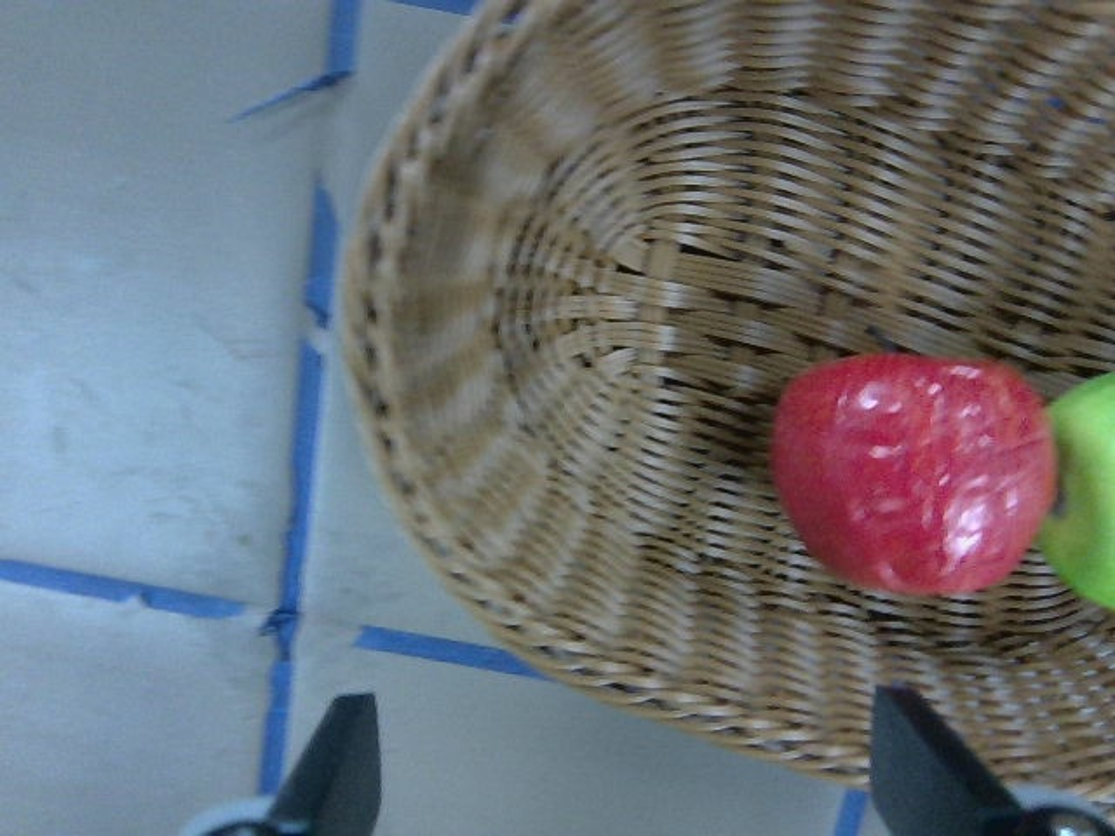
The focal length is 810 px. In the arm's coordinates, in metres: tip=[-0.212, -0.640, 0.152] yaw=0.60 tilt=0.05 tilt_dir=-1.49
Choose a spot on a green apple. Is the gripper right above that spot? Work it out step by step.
Green apple: pixel (1077, 532)
Spot straight below the gripper: (605, 524)
Gap right in the image ≈ 0.147 m
Gap up in the image ≈ 0.006 m
Image right, in the arm's axes = (cos(yaw), sin(yaw)) = (cos(0.60), sin(0.60)) = (0.825, 0.565)
Image up, in the arm's axes = (-sin(yaw), cos(yaw)) = (-0.565, 0.825)
Move = gap right * image right + gap up * image up = 0.147 * (0.825, 0.565) + 0.006 * (-0.565, 0.825) = (0.118, 0.088) m
Goal = tip + move = (-0.212, -0.640) + (0.118, 0.088) = (-0.094, -0.552) m
Distance to move = sqrt(0.118^2 + 0.088^2) = 0.147 m
Lined up (within 0.02 m)? 0.147 >= 0.02, so no
